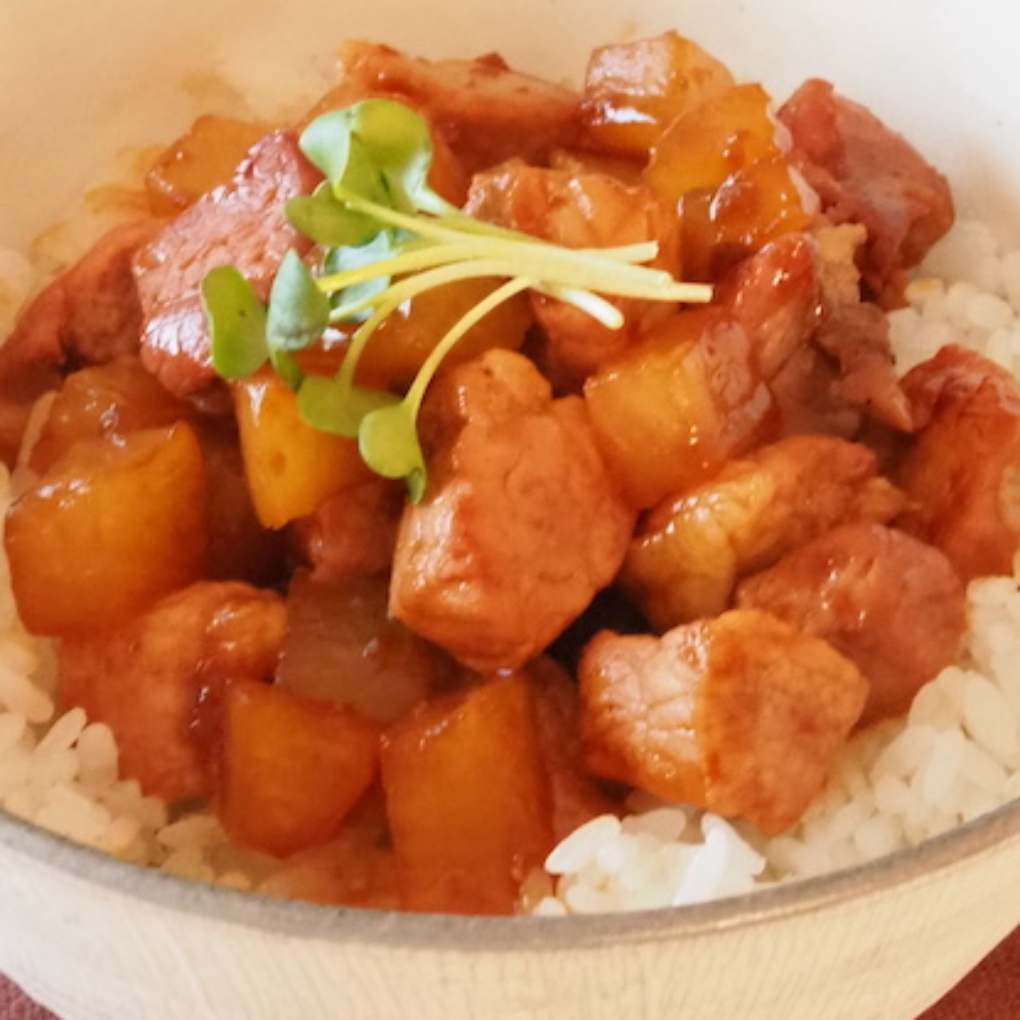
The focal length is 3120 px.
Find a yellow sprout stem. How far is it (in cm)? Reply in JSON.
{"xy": [537, 266], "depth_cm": 27.6}
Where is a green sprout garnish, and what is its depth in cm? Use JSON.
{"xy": [394, 271], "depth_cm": 27.5}
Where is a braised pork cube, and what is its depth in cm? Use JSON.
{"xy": [507, 519], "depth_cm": 27.0}
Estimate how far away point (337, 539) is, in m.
0.284
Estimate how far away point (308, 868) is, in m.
0.285
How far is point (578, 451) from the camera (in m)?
0.278
